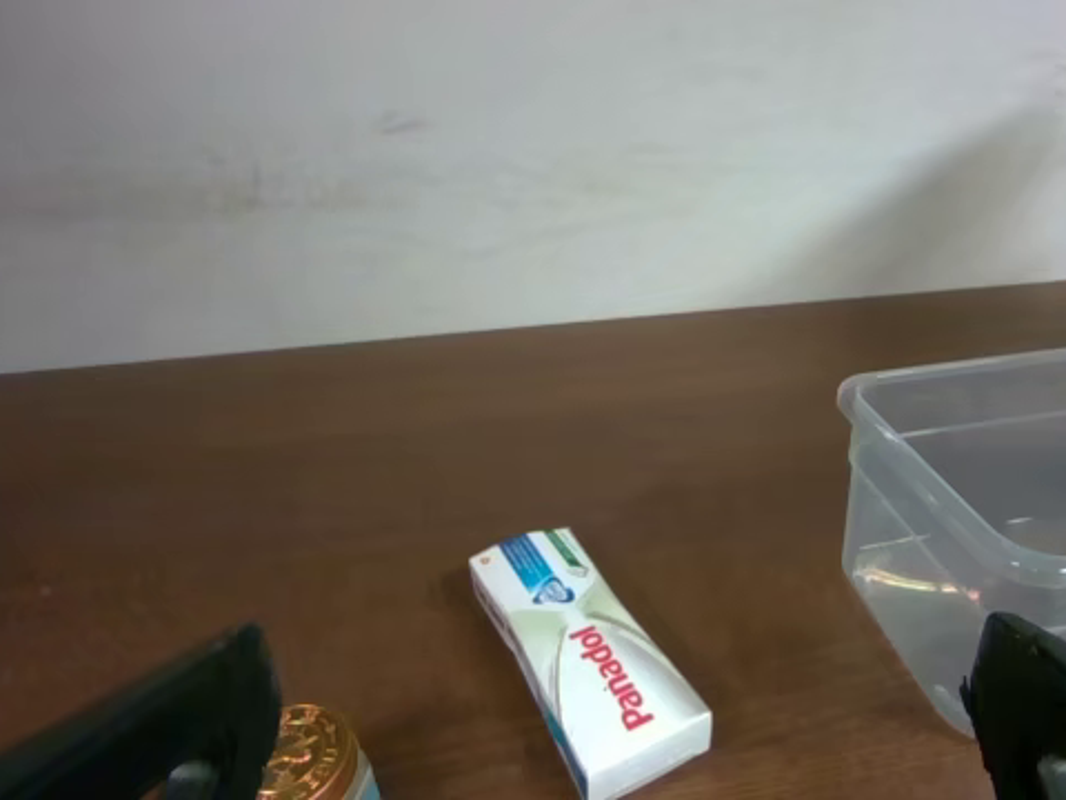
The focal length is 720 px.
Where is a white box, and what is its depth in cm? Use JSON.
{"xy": [625, 712], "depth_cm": 26.0}
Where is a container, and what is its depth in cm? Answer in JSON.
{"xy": [1031, 454], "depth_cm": 36.1}
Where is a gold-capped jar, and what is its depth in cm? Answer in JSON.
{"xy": [320, 770], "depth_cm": 21.4}
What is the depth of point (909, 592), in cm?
29.9
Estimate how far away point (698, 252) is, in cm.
63.2
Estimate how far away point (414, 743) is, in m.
0.28
